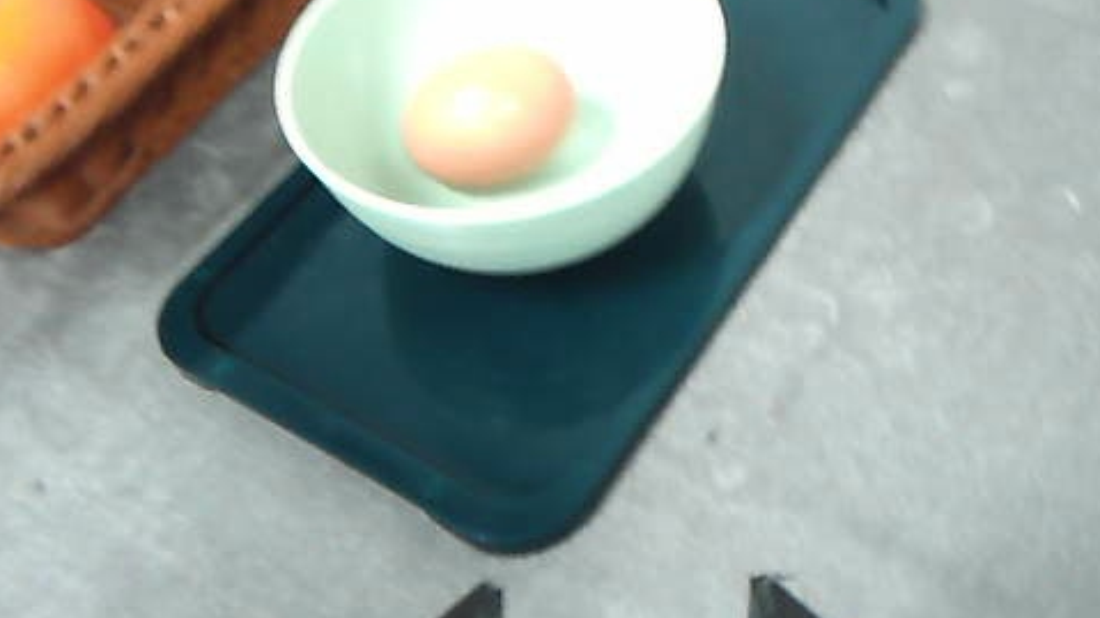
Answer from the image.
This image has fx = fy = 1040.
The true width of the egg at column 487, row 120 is 0.055 m.
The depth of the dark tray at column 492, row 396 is 0.317 m.
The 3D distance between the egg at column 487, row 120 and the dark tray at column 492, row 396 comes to 0.088 m.
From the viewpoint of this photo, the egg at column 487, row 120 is 0.329 m away.
